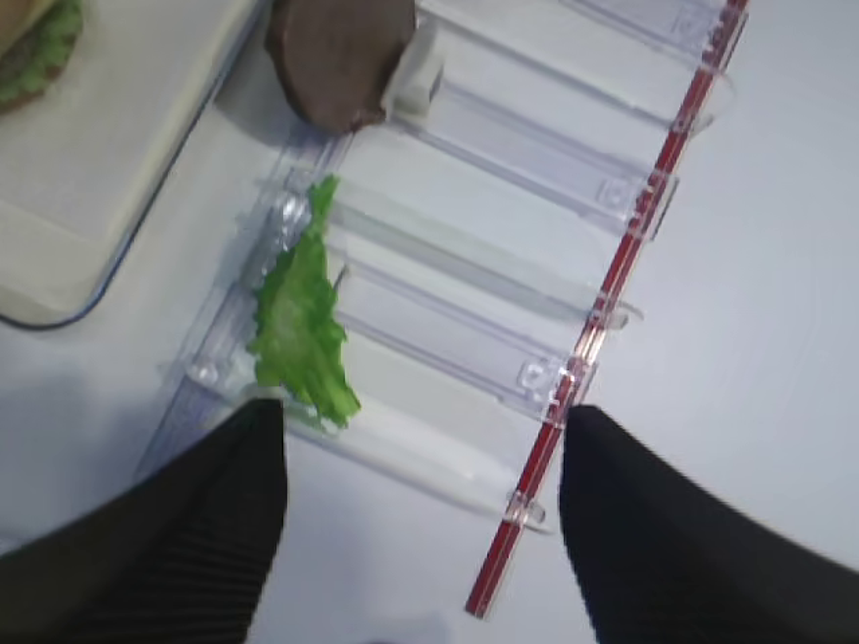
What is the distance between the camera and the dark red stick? 33.7 centimeters
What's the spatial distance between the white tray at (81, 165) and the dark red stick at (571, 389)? 27.0 centimeters
